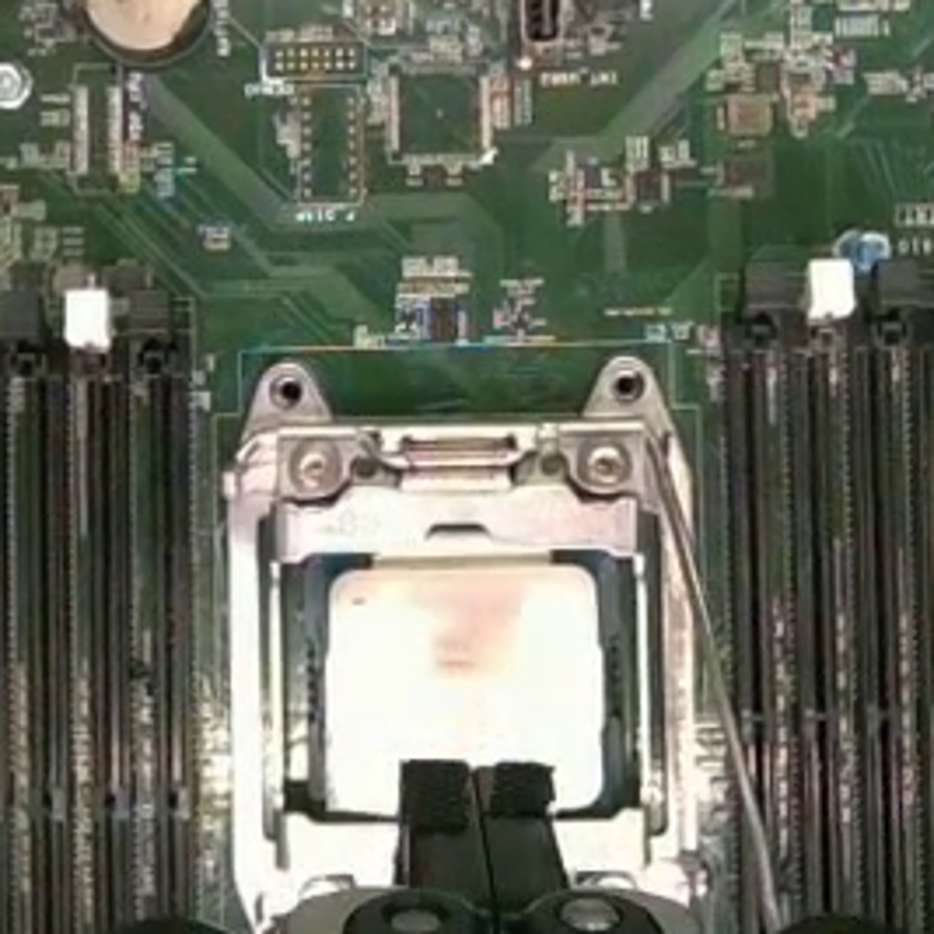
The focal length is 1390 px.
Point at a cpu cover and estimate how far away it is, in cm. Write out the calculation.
Position in the image: (446, 470)
Edge pixels: (227, 666), (717, 650)
Apparent size = √((717 − 227)² + (666 − 650)²) = 490 px
Actual size ≈ 7.9 cm
Distance from the camera = focal length × actual size ÷ apparent size = 1390 × 7.9 ÷ 490 = 22.4 cm
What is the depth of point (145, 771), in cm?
22.6
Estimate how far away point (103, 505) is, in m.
0.227
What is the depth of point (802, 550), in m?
0.225
